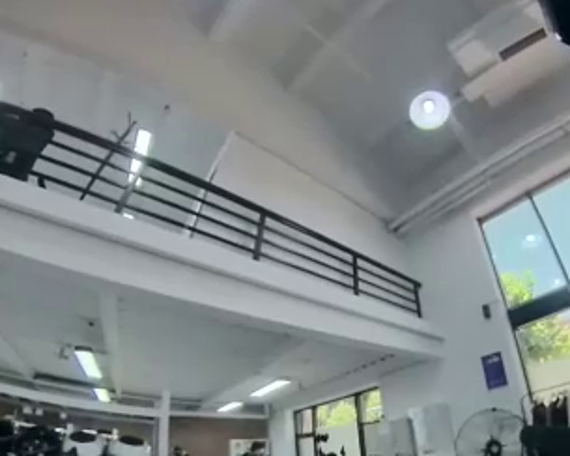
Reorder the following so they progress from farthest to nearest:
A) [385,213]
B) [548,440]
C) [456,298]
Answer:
[385,213], [456,298], [548,440]

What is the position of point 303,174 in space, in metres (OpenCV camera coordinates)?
(0.257, -0.795, 4.532)

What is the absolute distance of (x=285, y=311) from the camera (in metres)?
2.63

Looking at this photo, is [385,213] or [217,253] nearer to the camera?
[217,253]

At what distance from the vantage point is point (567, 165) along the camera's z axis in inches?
115.19

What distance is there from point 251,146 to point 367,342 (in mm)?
3046

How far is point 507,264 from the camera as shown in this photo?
3.27 m

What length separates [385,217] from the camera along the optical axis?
16.273 ft

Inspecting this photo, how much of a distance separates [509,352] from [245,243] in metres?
3.43

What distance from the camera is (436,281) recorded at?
4069mm

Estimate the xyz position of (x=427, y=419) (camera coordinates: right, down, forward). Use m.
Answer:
(1.693, 2.473, 2.785)

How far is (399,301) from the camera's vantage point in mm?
3970

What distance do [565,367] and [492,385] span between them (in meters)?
1.00

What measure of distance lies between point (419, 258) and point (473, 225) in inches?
44.76

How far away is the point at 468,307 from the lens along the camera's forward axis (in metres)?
3.35

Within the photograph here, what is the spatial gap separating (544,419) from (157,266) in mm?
4043

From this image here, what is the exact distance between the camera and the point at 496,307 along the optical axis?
2947 mm

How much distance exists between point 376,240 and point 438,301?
1458 mm

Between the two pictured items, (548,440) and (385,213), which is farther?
(385,213)

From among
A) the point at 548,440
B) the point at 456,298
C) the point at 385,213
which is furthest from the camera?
the point at 385,213

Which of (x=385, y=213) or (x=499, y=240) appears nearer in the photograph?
(x=499, y=240)

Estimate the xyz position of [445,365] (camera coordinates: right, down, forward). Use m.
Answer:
(2.177, 1.895, 3.216)

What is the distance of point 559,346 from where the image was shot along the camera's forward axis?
2.09 metres
